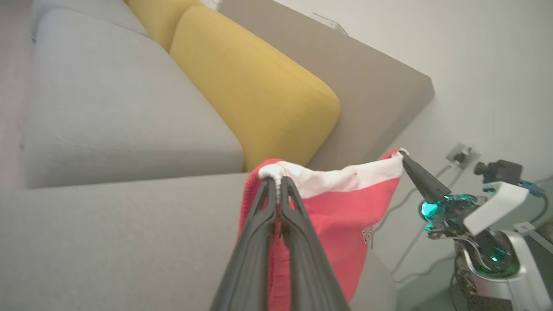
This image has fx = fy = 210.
the depth at the yellow back cushion located at (259,86)? (Unit: cm) Leave out the unit.
=> 85.3
Could you figure out which of the point at (412,17) and the point at (482,77) is farther away?
=> point at (412,17)
Which is nearer in depth, the point at (493,100) or the point at (210,237)?
=> point at (210,237)
How far off is the point at (499,96) from whoever took this picture? (Unit: cm) Leave out the unit.
=> 66.4
Please tell me the depth of the point at (418,90) as seen from the camera. (Unit: cm) Leave out the unit.
=> 76.1
